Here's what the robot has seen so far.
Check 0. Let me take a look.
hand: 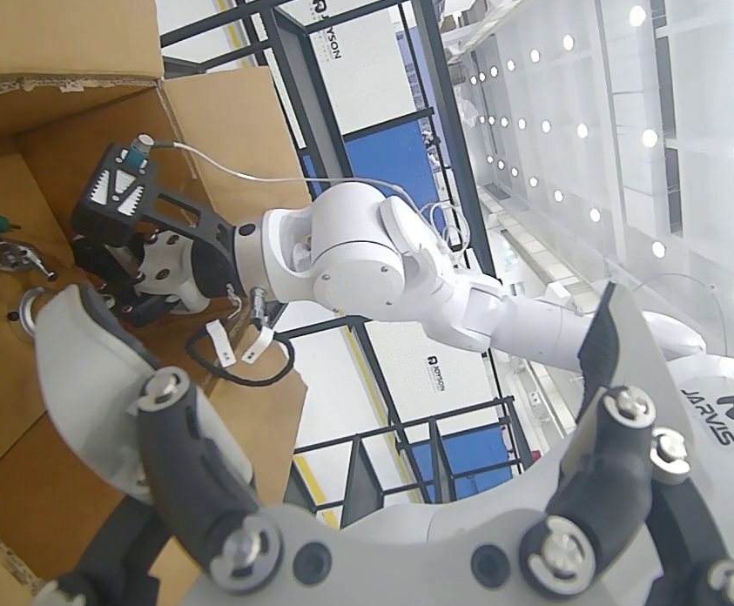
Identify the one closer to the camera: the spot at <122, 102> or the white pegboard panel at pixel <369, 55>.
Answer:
spot at <122, 102>
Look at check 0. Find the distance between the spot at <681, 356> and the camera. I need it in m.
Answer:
0.47
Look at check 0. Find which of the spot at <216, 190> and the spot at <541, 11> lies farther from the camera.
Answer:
spot at <541, 11>
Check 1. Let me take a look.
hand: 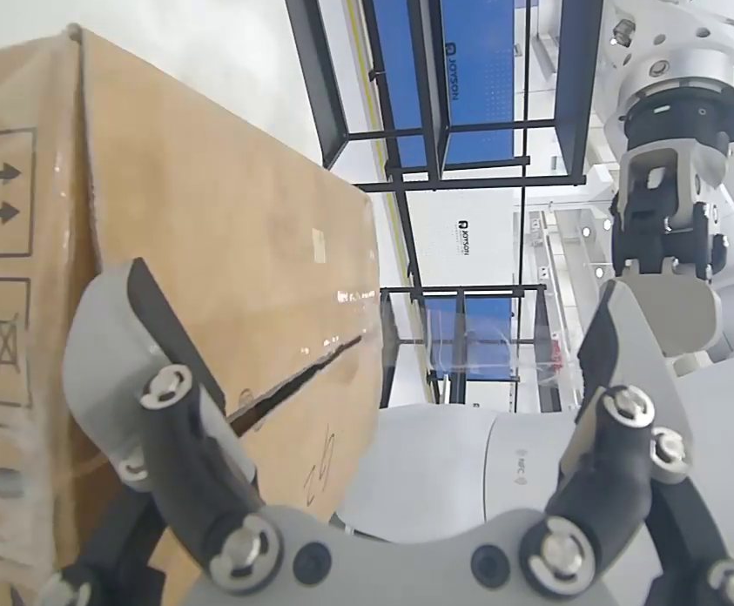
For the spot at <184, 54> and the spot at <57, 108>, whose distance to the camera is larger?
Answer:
spot at <184, 54>
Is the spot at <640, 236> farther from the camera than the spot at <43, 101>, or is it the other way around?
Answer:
spot at <640, 236>
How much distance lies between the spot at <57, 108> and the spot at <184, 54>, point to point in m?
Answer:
0.34
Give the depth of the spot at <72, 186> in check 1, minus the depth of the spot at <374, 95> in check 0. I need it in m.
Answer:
-2.71
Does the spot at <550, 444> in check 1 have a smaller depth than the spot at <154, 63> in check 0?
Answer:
No
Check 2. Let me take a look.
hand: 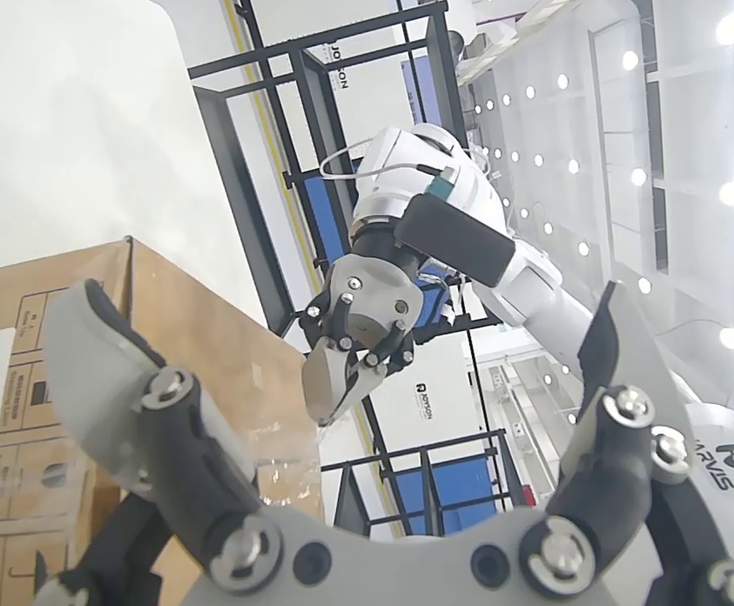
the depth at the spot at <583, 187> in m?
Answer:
5.62
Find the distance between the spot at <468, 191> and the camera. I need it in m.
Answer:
0.37
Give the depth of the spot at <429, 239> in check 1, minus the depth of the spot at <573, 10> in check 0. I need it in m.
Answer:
-1.28
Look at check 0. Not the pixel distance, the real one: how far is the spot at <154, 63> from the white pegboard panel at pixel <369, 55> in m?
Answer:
2.79
